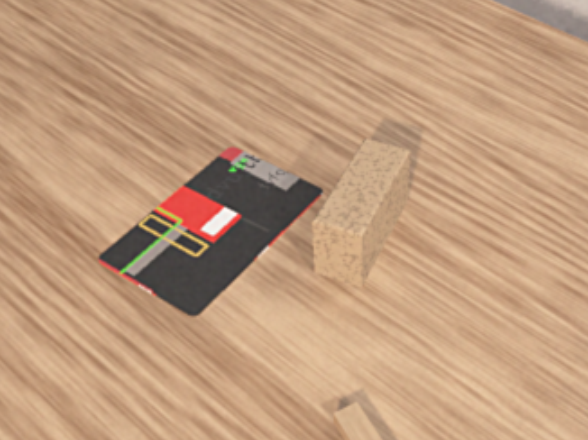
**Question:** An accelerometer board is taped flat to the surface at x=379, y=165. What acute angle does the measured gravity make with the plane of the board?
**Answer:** Approximately 90 deg.

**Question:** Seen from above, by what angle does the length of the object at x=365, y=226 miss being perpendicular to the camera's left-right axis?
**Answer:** Approximately 28 deg.

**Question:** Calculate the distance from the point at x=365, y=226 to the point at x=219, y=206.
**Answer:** Approximately 8.0 centimetres.

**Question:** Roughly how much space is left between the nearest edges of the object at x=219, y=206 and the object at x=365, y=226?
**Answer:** Approximately 1.6 centimetres.

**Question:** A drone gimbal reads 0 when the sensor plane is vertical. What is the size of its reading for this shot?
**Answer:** Approximately 45 deg.

